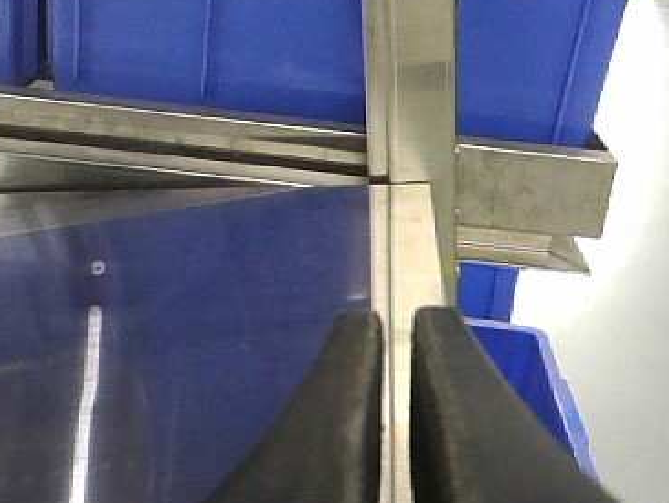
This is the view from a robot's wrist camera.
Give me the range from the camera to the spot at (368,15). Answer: Somewhere near 59.8 centimeters.
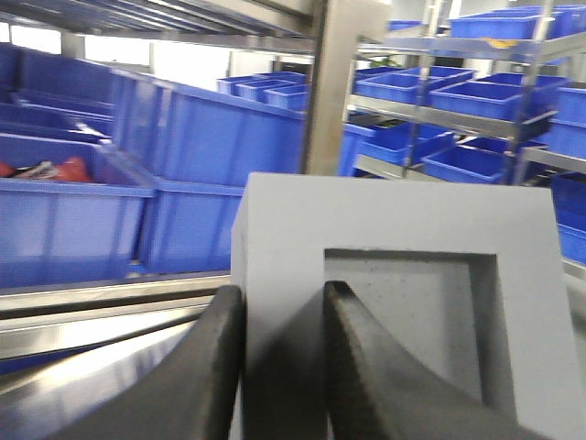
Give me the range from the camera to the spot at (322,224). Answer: Somewhere near 11.7 centimeters.
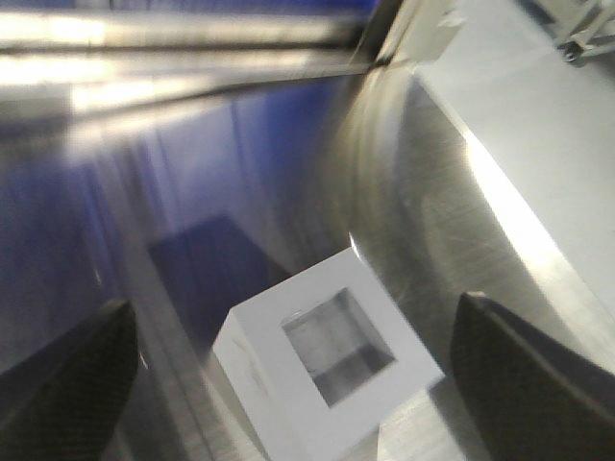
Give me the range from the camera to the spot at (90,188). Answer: Somewhere near 35.6 centimeters.
